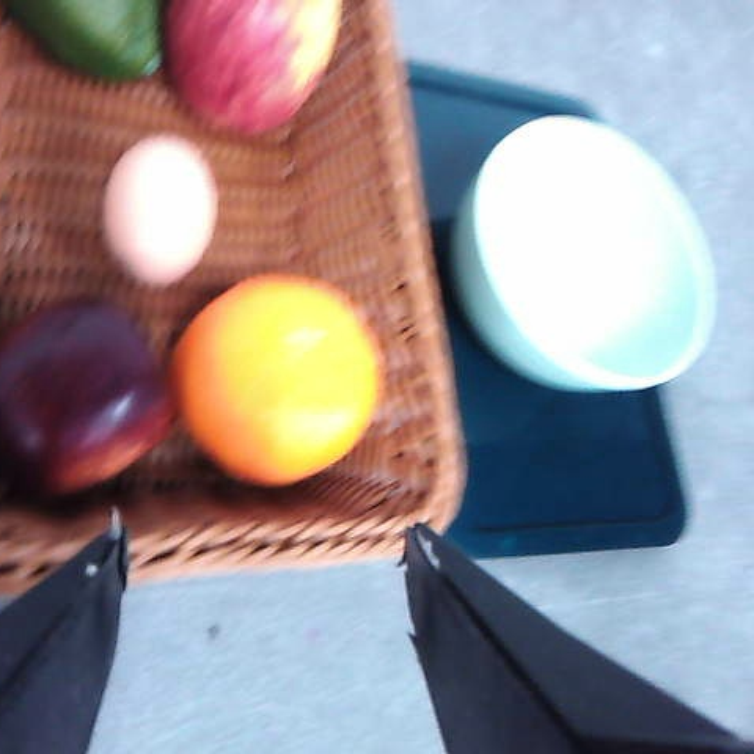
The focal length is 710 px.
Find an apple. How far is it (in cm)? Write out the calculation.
Position in the image: (244, 58)
Edges: (168, 67), (325, 67)
Size in pixels = 325 - 168 = 157 px
Real size ≈ 6.7 cm
Distance from the camera = focal length · real size / size in pixels = 710 · 6.7 / 157 = 30.3 cm
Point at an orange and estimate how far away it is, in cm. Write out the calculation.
Position in the image: (275, 362)
Edges: (192, 432), (363, 324)
Size in pixels = √((363 - 192)² + (432 - 324)²) = 202 px
Real size ≈ 7.6 cm
Distance from the camera = focal length · real size / size in pixels = 710 · 7.6 / 202 = 26.7 cm
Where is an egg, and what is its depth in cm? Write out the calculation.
Position in the image: (161, 200)
Edges: (160, 135), (160, 285)
Size in pixels = 285 - 135 = 150 px
Real size ≈ 6.0 cm
Distance from the camera = focal length · real size / size in pixels = 710 · 6.0 / 150 = 28.4 cm
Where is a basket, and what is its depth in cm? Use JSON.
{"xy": [10, 140], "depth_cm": 30.1}
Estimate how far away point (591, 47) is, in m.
0.49
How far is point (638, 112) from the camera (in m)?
0.49
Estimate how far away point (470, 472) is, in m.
0.35
